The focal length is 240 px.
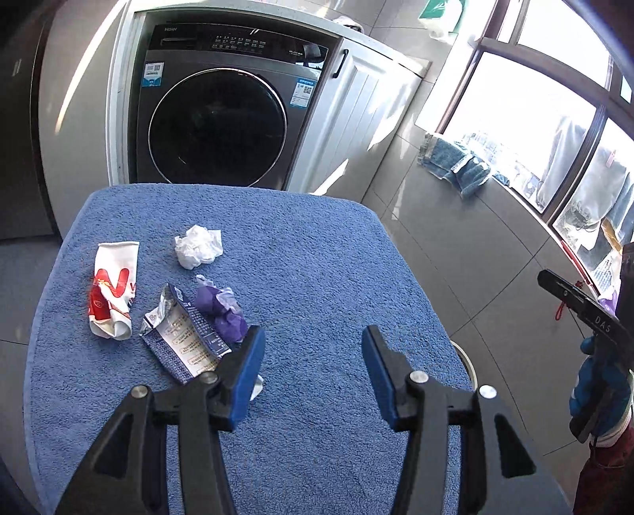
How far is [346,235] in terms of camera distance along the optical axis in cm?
43.3

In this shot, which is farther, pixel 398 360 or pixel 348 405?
pixel 348 405

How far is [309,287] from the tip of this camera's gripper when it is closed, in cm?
19.1

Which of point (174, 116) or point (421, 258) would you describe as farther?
point (421, 258)

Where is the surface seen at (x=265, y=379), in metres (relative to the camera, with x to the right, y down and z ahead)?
(-0.047, 0.111, 0.218)

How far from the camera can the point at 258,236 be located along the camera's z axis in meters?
0.356

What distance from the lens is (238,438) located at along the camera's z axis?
0.169 m

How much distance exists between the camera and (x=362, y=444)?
0.196 meters

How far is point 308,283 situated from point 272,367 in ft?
0.428

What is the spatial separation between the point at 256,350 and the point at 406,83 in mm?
1098

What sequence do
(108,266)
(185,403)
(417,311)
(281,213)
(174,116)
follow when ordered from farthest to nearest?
(174,116), (281,213), (417,311), (108,266), (185,403)

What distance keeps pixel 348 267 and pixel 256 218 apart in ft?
0.544

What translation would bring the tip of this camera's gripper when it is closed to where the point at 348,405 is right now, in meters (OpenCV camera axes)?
(0.037, 0.111, 0.096)

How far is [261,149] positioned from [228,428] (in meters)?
0.862

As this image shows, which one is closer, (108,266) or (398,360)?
(398,360)

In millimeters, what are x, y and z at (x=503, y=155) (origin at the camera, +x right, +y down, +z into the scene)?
(713, -420, 635)

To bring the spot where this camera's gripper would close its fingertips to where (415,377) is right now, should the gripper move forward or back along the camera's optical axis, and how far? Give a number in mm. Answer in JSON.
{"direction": "back", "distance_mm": 56}

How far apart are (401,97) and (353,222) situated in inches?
29.85

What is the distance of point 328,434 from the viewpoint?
0.647 ft

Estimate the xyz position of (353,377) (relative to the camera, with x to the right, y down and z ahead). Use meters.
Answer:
(0.045, 0.124, 0.252)

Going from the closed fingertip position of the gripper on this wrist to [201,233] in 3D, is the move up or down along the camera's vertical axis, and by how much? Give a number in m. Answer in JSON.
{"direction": "up", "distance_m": 0.078}

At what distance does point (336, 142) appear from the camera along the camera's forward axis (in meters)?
0.898

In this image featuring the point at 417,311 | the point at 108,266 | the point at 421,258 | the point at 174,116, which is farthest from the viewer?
the point at 421,258

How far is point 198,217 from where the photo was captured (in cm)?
34.3

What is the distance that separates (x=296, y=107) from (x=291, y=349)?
2.580 feet

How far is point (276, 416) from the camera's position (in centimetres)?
19.7

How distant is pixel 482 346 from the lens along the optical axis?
626 mm
